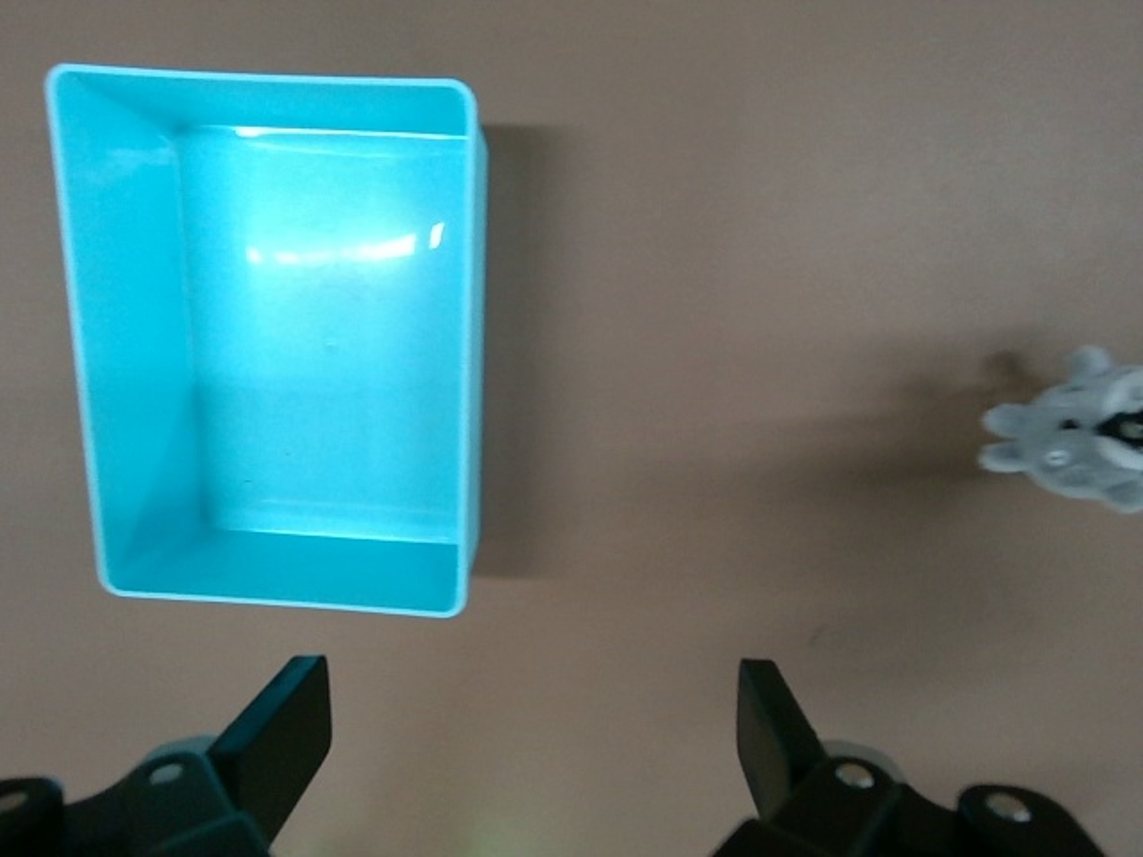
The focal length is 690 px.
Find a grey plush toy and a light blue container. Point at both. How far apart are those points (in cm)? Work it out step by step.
Grey plush toy: pixel (1077, 438), depth ≈ 39.2 cm
Light blue container: pixel (275, 232), depth ≈ 49.6 cm
Offset across the image ≈ 52.4 cm
Depth offset = 49.6 − 39.2 = 10.4 cm
Total distance = √(offset across the image² + depth offset²) = √(52.4² + 10.4²) = 53.4 cm
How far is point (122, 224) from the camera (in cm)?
44.3
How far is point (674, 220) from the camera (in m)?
0.486
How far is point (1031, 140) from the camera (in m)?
0.467
